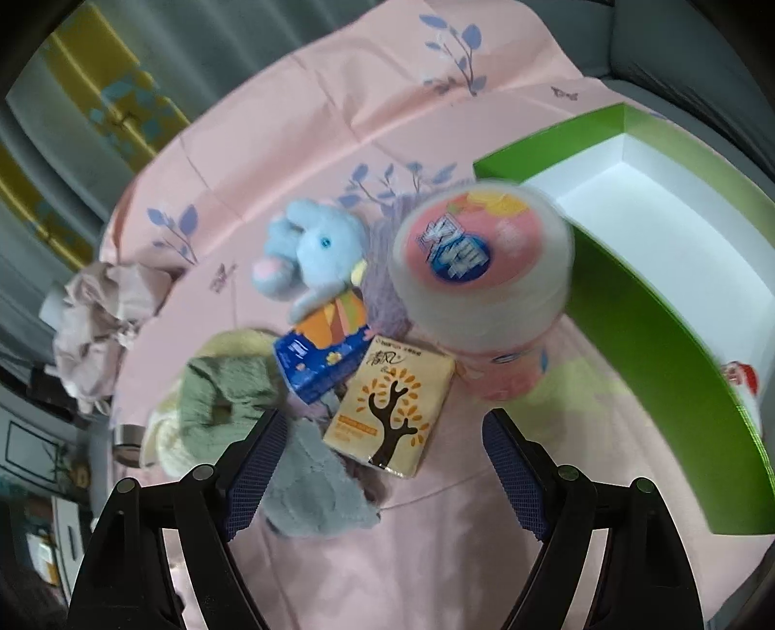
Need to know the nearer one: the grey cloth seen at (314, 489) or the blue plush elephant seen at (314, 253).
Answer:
The grey cloth.
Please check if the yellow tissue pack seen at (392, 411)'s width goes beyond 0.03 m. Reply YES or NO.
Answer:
YES.
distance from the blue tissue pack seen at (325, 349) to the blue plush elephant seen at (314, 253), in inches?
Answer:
2.9 in.
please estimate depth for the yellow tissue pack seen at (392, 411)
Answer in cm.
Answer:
15.3 cm.
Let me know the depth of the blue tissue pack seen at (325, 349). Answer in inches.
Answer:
7.4 in.
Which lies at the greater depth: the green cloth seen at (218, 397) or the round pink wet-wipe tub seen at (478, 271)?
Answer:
The green cloth.
